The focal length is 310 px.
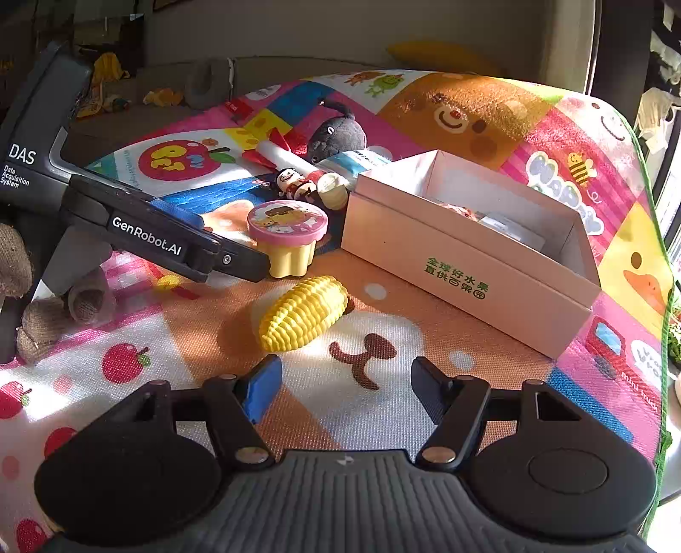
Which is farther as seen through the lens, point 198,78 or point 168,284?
point 198,78

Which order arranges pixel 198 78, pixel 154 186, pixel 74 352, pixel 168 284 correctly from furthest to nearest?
pixel 198 78 > pixel 154 186 > pixel 168 284 > pixel 74 352

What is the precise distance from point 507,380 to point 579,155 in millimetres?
375

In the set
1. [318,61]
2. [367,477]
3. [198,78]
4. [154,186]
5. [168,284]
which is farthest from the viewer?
[198,78]

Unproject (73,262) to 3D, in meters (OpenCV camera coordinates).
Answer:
(-0.142, -0.013, 0.121)

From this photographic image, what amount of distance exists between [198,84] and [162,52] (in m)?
0.996

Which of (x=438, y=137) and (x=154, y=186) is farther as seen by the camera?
(x=438, y=137)

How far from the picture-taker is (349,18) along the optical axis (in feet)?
3.249

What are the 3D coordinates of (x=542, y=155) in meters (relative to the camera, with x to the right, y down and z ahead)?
(0.277, -0.183, 0.355)

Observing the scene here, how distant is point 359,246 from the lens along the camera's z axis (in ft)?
0.843

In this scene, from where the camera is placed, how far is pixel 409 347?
0.639 ft

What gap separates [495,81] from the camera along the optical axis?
0.387m

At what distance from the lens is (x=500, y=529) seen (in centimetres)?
3.4

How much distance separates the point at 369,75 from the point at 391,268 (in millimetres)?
413

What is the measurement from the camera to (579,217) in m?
0.287

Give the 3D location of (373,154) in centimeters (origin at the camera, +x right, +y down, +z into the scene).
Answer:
(3.6, -16.0, 36.2)

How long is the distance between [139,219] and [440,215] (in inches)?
7.08

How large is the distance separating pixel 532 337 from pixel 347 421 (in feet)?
0.488

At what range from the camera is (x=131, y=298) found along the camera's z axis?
18.4 cm

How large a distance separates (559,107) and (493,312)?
1.256ft

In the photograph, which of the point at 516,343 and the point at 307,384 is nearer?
the point at 307,384

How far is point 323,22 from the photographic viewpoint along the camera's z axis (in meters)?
1.037

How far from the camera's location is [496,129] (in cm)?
37.2
